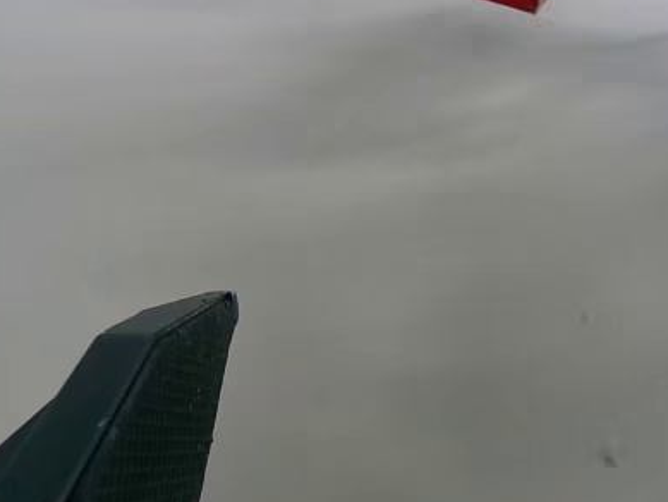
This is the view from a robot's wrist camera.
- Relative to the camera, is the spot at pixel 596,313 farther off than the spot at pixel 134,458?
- yes
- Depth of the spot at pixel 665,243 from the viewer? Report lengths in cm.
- 22.7cm
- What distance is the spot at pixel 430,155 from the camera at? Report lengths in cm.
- 27.5cm
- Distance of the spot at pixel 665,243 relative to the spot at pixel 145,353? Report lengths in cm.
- 20.4cm
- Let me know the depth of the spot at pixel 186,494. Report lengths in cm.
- 8.0cm
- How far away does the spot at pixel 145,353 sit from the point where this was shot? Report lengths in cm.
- 7.6cm
